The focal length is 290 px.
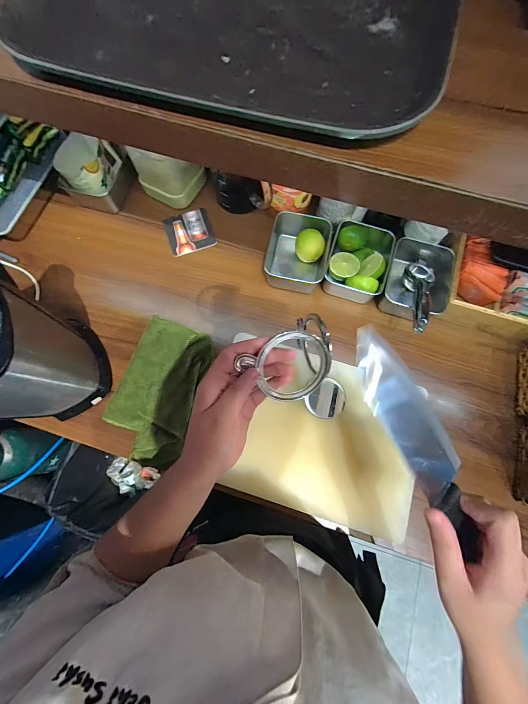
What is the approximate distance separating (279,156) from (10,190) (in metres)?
0.603

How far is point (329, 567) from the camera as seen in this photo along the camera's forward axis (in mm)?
306

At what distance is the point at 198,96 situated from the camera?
0.214 meters

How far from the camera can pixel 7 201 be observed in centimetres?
53.8

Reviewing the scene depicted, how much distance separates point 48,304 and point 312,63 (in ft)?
1.867

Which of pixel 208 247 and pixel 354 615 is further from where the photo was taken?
pixel 208 247

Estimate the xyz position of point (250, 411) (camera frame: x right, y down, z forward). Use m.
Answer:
(-0.013, 0.059, 0.281)

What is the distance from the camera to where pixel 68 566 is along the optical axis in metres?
0.301

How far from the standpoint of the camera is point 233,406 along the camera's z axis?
24.1 centimetres

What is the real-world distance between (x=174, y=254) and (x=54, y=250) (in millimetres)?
248

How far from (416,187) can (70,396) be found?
1.669ft

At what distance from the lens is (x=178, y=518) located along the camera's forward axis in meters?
0.270

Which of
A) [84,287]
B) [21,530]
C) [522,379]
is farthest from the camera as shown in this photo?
[21,530]

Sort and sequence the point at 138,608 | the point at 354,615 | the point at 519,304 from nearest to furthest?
the point at 138,608 < the point at 354,615 < the point at 519,304

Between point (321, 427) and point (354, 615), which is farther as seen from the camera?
point (321, 427)

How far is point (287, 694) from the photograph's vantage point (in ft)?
0.560

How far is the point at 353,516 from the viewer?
446mm

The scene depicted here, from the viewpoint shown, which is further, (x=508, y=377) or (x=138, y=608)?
(x=508, y=377)

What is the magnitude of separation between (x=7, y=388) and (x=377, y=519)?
0.524m

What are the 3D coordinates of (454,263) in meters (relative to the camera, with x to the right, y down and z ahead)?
(0.333, -0.154, 0.500)

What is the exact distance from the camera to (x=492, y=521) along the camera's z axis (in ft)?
0.705

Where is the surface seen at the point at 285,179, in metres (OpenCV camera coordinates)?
(0.017, -0.139, 0.230)

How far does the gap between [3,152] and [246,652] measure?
2.619ft
